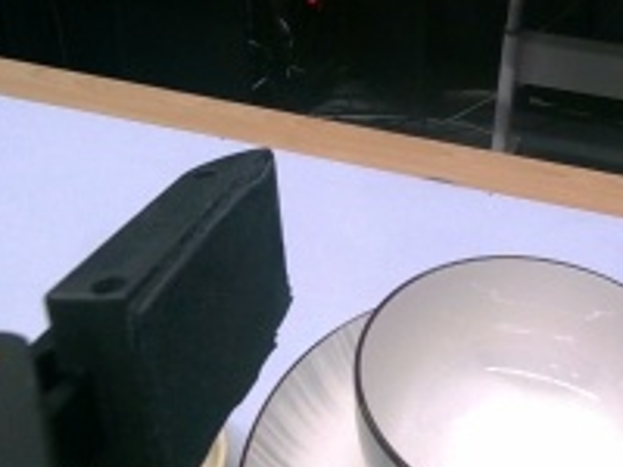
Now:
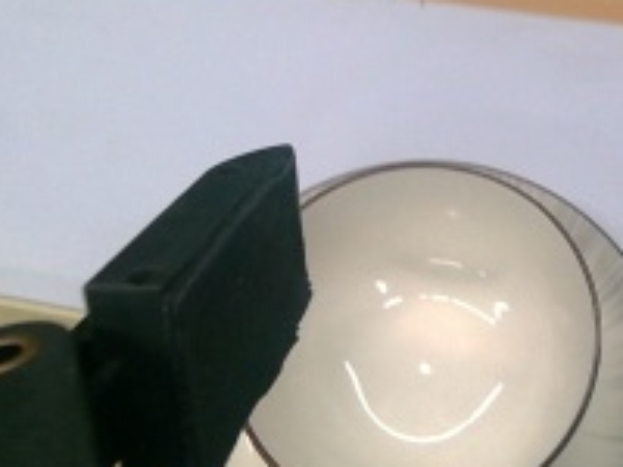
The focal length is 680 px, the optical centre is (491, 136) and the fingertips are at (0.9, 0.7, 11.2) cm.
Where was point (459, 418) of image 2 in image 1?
out of view
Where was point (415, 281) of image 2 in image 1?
[505, 376]
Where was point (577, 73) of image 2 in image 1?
out of view
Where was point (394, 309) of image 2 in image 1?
[479, 405]
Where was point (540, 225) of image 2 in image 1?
out of view
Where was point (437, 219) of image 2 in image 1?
[532, 314]
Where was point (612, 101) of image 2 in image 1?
out of view
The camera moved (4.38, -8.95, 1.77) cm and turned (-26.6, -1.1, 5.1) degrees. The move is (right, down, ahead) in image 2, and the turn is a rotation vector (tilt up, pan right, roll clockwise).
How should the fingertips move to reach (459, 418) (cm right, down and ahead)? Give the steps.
Match in image 1: out of view, so can't triangulate
Depth ≈ 25.2 cm
Right of the camera = (x - centre x) · depth / focal length = (459 - 491) · 25.2 / 680 = -1.2 cm
Down from the camera = (y - centre y) · depth / focal length = (418 - 136) · 25.2 / 680 = 10.5 cm
From the fingertips = (right, down, depth) - fingertips = (-1.2, 10.5, 25.2) - (0.9, 0.7, 11.2) = (-2.1, 9.8, 14.0) cm
Between the fingers? no
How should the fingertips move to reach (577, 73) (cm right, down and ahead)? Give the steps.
Match in image 1: out of view, so can't triangulate
Depth ≈ 37.1 cm
Right of the camera = (x - centre x) · depth / focal length = (577 - 491) · 37.1 / 680 = 4.7 cm
Down from the camera = (y - centre y) · depth / focal length = (73 - 136) · 37.1 / 680 = -3.4 cm
From the fingertips = (right, down, depth) - fingertips = (4.7, -3.4, 37.1) - (0.9, 0.7, 11.2) = (3.8, -4.1, 25.9) cm
Between the fingers? no
